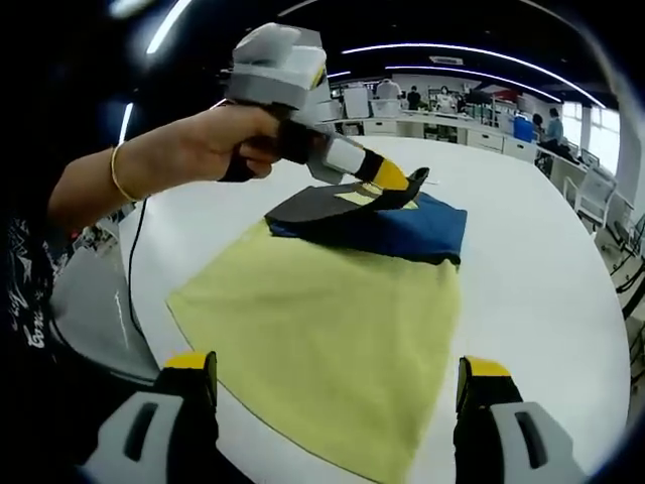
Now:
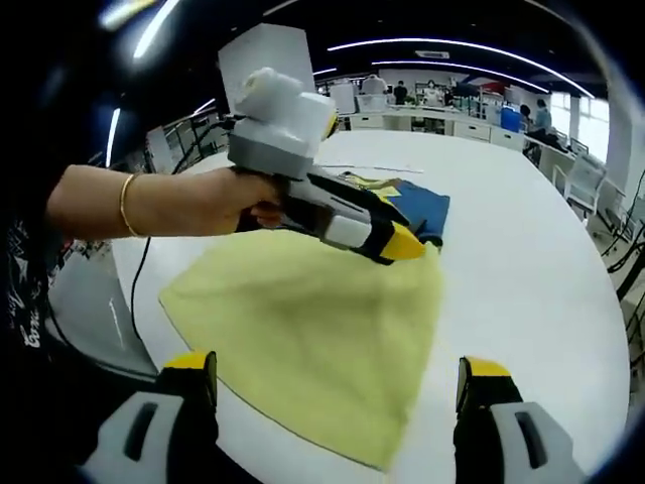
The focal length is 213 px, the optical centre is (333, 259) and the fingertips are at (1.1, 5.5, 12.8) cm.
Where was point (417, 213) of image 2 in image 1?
[435, 227]
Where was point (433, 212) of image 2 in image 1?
[451, 227]
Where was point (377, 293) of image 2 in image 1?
[392, 307]
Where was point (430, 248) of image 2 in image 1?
[448, 266]
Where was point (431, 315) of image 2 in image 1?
[447, 334]
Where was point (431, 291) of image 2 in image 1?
[447, 310]
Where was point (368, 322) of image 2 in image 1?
[381, 335]
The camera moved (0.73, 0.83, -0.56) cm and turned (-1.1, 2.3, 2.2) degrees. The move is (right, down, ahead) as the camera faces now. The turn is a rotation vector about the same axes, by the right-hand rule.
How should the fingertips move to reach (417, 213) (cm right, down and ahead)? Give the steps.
Same point in image 1: (435, 227)
Lens distortion: small
With the camera's turn undone = (435, 227) rotated by (1.1, -2.3, -2.2) degrees = (424, 220)
Parallax in x = 424 - 417 = 7 px, too small to triangulate
Depth ≈ 29.4 cm
Right of the camera ≈ 12.6 cm
Down from the camera ≈ -6.9 cm
From the fingertips = (right, down, depth) - fingertips = (12.6, -6.9, 29.4) - (1.1, 5.5, 12.8) = (11.5, -12.4, 16.6) cm
Would the fingertips close on that exact spot? no
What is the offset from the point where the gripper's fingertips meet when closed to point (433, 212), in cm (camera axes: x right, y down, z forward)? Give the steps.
Same point in image 1: (451, 227)
Lens distortion: too large to triangulate
Depth ≈ 28.9 cm
Right of the camera ≈ 15.1 cm
Down from the camera ≈ -7.1 cm
From the fingertips = (right, down, depth) - fingertips = (15.1, -7.1, 28.9) - (1.1, 5.5, 12.8) = (14.0, -12.6, 16.1) cm
Would the fingertips close on that exact spot? no
